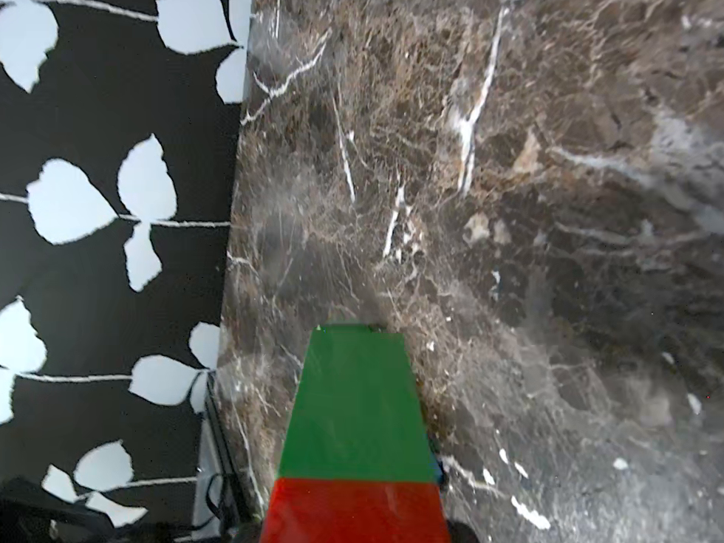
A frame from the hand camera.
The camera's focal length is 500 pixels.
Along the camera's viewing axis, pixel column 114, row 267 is 62.9 centimeters out.
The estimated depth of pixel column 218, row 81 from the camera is 63.2 centimeters.
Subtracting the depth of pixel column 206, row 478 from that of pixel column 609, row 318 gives -53.0 centimeters.
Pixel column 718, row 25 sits 12.7 centimeters from the camera.
